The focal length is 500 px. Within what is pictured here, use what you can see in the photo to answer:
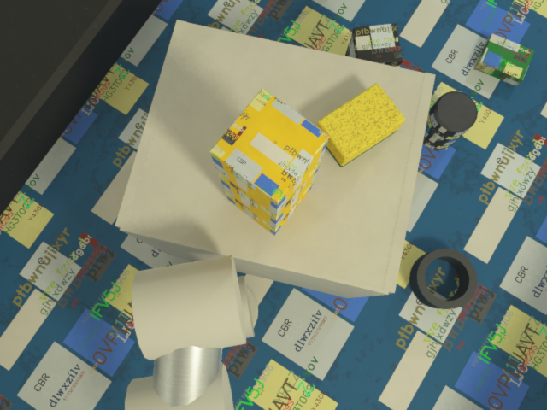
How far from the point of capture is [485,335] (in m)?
0.90

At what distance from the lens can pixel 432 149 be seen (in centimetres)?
96.1

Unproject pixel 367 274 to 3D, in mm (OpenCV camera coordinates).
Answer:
(113, 83, 604)

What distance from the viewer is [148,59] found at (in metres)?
1.00

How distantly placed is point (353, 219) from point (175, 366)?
270mm

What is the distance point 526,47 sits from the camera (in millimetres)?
979

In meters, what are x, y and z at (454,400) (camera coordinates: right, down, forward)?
(0.313, 0.338, 0.877)

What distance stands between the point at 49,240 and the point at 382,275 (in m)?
0.64

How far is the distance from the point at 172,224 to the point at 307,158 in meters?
0.26

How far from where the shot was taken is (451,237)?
3.061 ft

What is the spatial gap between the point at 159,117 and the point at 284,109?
0.27 metres

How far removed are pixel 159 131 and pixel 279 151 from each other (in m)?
0.27

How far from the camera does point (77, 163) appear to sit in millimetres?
955

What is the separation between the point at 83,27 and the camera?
2043 mm

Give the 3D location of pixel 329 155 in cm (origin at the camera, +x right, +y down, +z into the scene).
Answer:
(7.0, -6.2, 63.3)

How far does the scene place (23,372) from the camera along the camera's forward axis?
2.883 feet

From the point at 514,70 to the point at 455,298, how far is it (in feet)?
1.49

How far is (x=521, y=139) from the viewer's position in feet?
3.19
